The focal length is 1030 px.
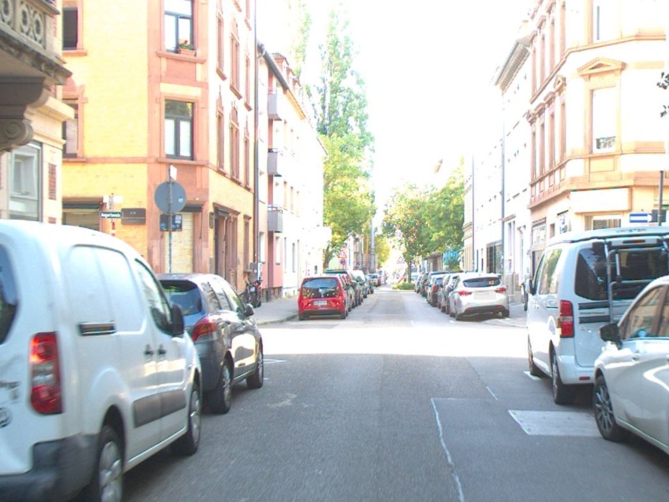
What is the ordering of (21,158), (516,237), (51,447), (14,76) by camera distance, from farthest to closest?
(516,237) > (21,158) > (14,76) > (51,447)

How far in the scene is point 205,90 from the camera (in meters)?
34.3

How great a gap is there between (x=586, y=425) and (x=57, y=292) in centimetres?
621

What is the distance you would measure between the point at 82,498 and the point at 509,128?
47.4 m

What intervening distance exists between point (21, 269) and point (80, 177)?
28884 millimetres

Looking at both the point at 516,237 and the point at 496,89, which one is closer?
the point at 516,237

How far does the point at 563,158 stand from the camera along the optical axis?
35.1m

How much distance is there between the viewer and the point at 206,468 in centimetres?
804

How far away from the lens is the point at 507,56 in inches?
1839

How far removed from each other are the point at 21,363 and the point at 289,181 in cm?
5551

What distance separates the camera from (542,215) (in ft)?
131

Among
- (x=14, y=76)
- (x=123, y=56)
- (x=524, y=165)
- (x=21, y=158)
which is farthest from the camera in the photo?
(x=524, y=165)

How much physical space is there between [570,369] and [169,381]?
5.44 meters

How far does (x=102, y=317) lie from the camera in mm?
6259

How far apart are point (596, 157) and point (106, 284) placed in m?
27.3

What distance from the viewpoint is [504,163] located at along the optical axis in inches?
2096

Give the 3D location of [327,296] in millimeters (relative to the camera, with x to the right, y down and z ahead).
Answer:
(-211, 1470, 35068)

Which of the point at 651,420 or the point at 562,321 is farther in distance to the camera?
the point at 562,321

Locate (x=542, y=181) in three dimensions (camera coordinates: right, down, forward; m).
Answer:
(8.14, -2.60, 39.71)

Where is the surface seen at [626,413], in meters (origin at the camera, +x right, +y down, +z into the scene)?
(2.58, 1.37, 8.90)

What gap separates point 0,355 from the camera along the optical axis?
5458 mm

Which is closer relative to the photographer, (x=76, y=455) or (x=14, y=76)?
(x=76, y=455)

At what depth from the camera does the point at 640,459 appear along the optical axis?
842 cm
